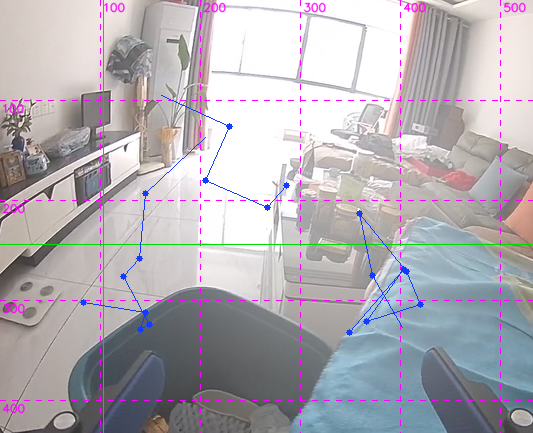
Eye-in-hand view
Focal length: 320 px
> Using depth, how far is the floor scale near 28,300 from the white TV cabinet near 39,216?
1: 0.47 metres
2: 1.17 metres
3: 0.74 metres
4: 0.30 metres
1
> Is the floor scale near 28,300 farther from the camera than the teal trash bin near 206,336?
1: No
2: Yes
2
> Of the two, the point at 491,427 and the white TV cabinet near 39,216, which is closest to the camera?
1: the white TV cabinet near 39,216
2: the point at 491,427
2
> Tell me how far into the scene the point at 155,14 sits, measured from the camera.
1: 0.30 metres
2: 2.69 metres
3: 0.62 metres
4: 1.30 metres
2
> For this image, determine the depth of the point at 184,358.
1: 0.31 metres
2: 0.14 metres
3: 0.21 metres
1
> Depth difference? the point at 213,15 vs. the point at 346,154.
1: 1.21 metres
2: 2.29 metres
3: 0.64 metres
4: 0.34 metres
3
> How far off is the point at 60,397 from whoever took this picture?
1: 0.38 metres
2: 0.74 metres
2
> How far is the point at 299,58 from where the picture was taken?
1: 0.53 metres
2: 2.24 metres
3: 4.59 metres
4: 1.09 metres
3
